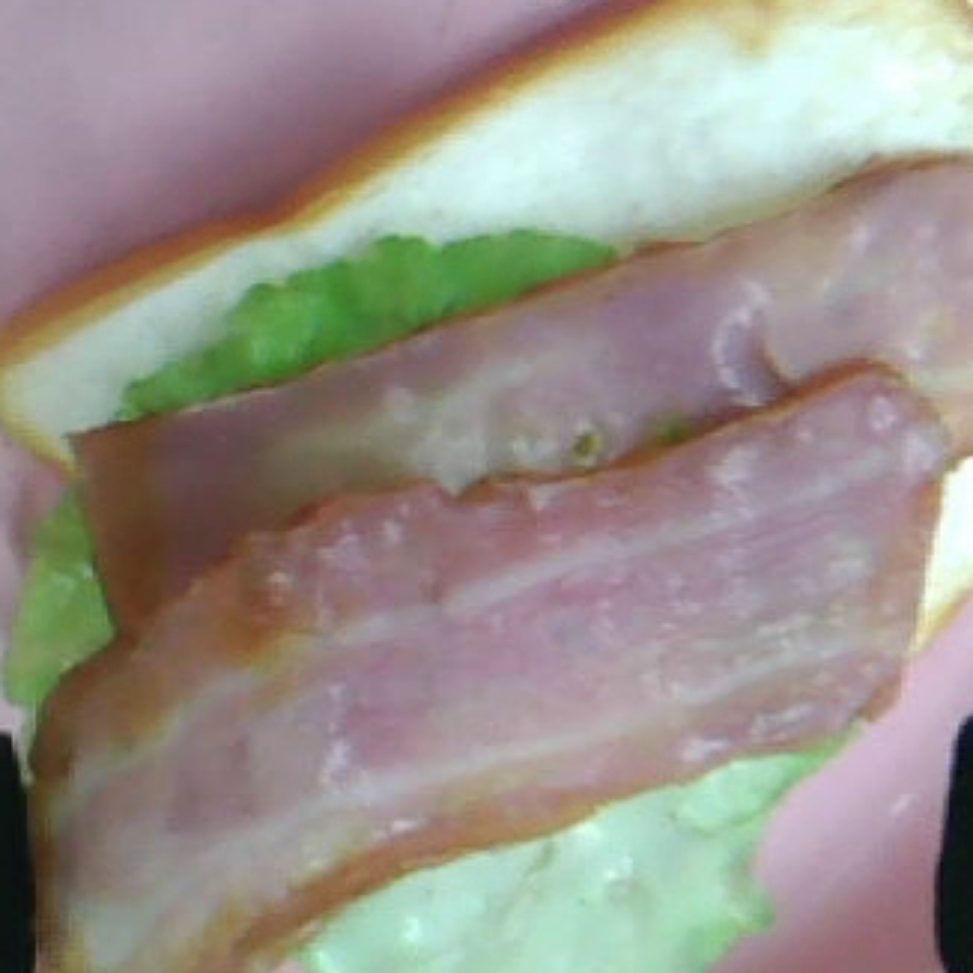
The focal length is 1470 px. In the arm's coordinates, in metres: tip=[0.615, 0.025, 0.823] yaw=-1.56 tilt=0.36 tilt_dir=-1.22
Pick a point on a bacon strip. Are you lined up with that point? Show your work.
Bacon strip: pixel (413, 679)
Spot straight below the gripper: (354, 656)
Gap right in the image ~ 0.008 m
Gap up in the image ~ -0.004 m
Image right, in the arm's axes = (cos(yaw), sin(yaw)) = (cos(-1.56), sin(-1.56)) = (0.011, -1.000)
Image up, in the arm's axes = (-sin(yaw), cos(yaw)) = (1.000, 0.011)
Move = gap right * image right + gap up * image up = 0.008 * (0.011, -1.000) + (-0.004) * (1.000, 0.011) = (-0.004, -0.008) m
Goal = tip + move = (0.615, 0.025) + (-0.004, -0.008) = (0.611, 0.017) m
Length of the move = sqrt((-0.004)**2 + (-0.008)**2) = 0.009 m
Lined up (within 0.02 m)? 0.009 < 0.02, so yes
